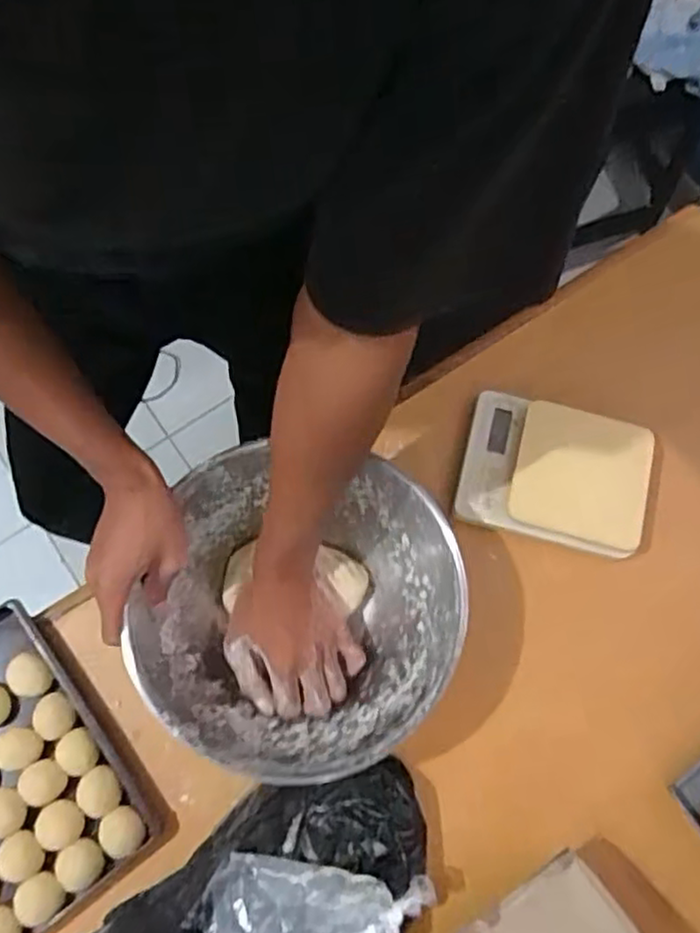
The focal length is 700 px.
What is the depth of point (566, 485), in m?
0.660
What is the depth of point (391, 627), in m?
0.539
